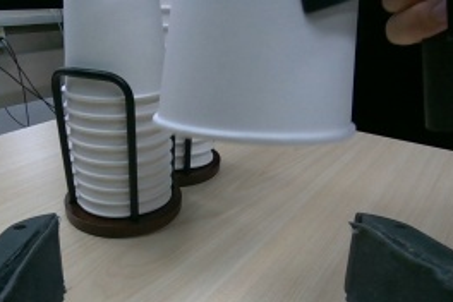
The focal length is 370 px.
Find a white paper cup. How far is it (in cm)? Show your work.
Pixel: (256, 81)
Opposite edges: (163, 72), (352, 72)
Apparent span = 352 − 163 = 189 px
Physical span ≈ 7.5 cm
Depth = focal length × physical span / apparent span = 370 × 7.5 / 189 = 14.7 cm
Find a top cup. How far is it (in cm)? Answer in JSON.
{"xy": [112, 30], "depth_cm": 23.9}
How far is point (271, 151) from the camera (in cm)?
46.2
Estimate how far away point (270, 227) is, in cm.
31.6
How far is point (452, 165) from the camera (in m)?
0.426
